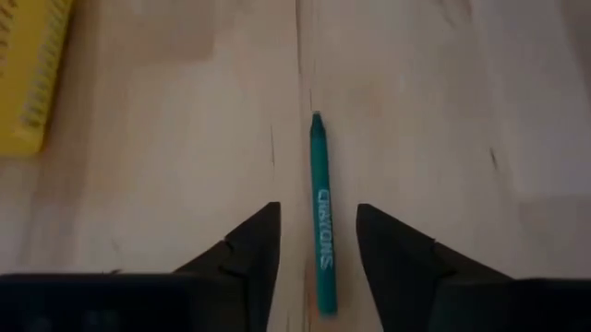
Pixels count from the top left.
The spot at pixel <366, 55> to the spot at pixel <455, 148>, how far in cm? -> 6.6cm
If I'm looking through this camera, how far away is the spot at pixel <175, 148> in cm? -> 15.2cm
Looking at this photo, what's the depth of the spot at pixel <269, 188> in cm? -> 14.2cm
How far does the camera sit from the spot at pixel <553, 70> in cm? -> 14.7cm
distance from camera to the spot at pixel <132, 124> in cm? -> 15.8cm
